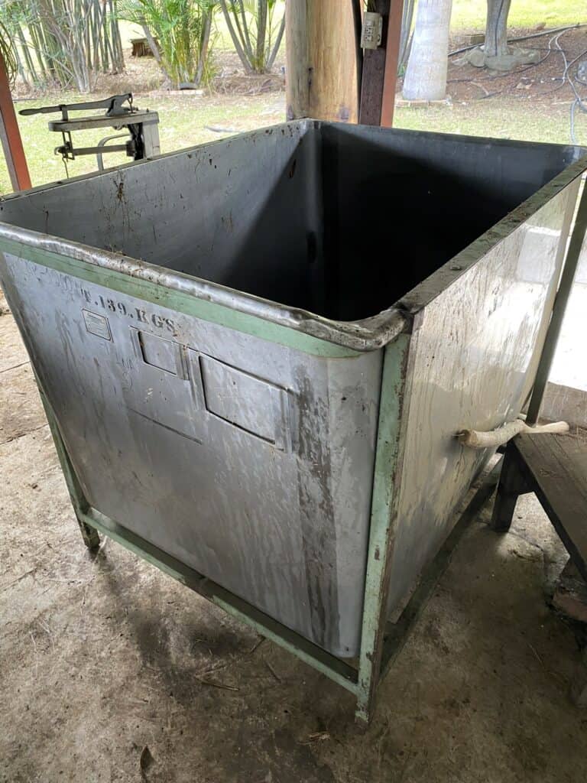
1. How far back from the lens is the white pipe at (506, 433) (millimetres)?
approximately 2407 millimetres
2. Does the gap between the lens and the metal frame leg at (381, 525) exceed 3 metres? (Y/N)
N
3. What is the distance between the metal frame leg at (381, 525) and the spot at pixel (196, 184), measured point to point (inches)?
approximately 59 inches
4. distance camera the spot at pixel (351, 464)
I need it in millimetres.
approximately 1731 millimetres
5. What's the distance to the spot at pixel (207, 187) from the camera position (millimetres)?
approximately 2833 millimetres
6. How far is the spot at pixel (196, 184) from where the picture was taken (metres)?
approximately 2.77 metres
